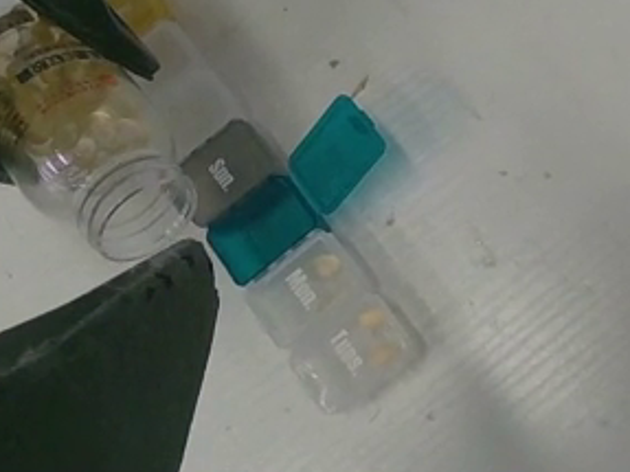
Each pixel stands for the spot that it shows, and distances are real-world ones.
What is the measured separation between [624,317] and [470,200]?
0.072m

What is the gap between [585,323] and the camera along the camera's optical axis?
0.987ft

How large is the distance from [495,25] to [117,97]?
0.148m

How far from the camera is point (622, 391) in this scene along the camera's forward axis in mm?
292

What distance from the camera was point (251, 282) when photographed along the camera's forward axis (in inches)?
12.77

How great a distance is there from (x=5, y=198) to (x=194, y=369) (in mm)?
275

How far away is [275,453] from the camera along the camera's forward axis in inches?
13.03

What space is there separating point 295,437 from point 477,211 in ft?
0.354

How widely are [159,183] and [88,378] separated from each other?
0.181 metres

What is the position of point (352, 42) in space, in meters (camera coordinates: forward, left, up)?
(0.354, -0.016, 0.080)

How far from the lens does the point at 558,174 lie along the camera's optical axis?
0.314m

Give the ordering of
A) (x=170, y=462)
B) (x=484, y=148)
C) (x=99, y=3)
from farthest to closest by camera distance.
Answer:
(x=484, y=148), (x=99, y=3), (x=170, y=462)

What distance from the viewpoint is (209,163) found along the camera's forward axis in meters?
0.338

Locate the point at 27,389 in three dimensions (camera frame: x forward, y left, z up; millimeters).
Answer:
(92, 28, -15)

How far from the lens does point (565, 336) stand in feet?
0.992

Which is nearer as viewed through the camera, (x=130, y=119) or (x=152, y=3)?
(x=130, y=119)

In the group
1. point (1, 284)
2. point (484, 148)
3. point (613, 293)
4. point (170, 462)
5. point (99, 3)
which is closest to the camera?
point (170, 462)

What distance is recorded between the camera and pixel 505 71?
32.9 centimetres

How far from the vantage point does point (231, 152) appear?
0.335 metres

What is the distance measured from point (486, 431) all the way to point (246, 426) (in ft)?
0.298

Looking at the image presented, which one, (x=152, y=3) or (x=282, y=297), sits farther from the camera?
(x=152, y=3)

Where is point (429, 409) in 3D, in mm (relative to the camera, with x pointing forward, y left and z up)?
(314, -42, -63)

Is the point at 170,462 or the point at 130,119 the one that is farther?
the point at 130,119
